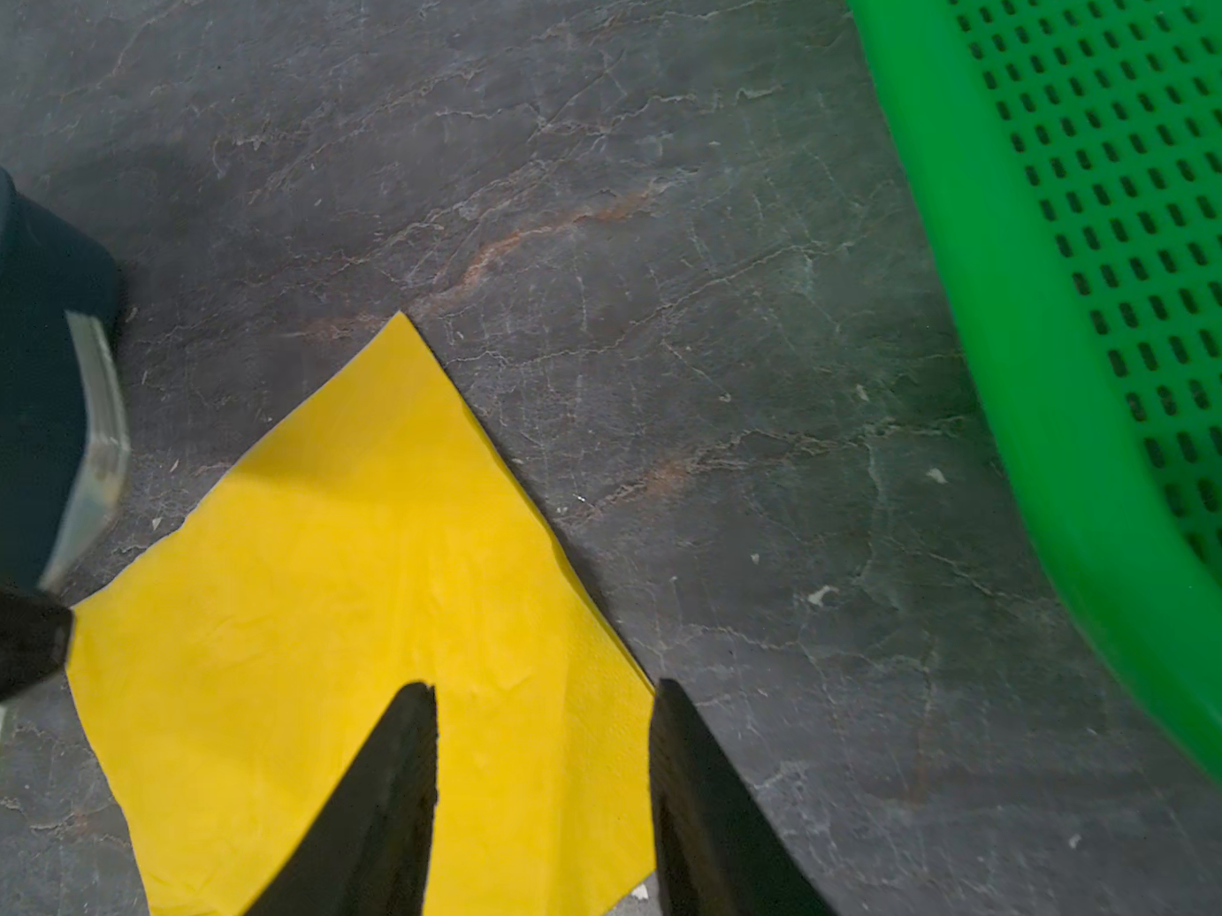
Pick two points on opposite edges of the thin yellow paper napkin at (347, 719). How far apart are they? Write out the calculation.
Actual size ≈ 19.6 cm
Opposite edges: (138, 861), (571, 569)
Apparent size = √((571 − 138)² + (861 − 569)²) = 522 px
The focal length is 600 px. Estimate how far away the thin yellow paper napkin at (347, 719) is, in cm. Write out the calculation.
Distance from the camera = focal length × actual size ÷ apparent size = 600 × 19.6 ÷ 522 = 22.5 cm
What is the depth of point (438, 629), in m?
0.210
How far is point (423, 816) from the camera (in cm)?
8.7
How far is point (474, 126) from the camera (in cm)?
27.2
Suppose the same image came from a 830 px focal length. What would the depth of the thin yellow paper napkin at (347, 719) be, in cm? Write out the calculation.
Distance from the camera = focal length × actual size ÷ apparent size = 830 × 19.6 ÷ 522 = 31.2 cm
